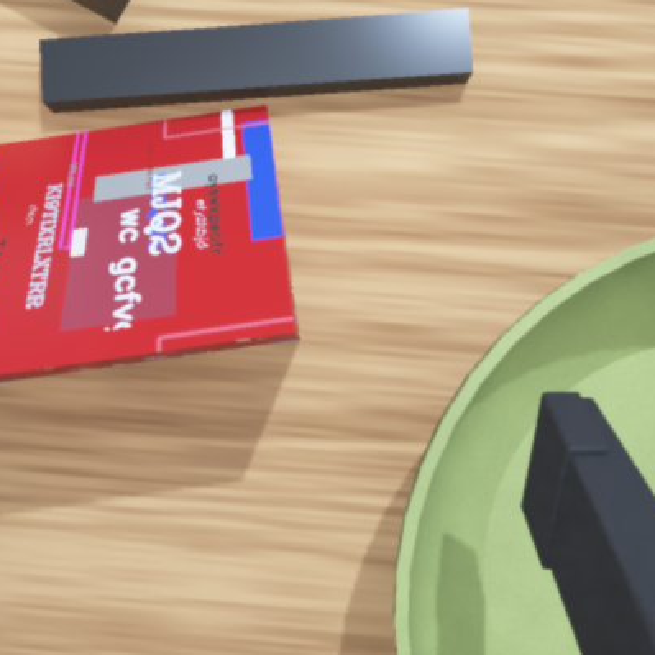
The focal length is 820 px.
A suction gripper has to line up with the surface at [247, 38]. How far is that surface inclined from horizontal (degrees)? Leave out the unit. 0
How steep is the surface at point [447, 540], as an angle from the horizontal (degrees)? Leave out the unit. 43
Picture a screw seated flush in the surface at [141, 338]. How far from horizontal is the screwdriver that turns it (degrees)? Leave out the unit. 51
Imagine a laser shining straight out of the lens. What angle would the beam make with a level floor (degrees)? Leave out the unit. 87
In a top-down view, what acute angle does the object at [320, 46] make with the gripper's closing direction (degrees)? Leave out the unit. 4
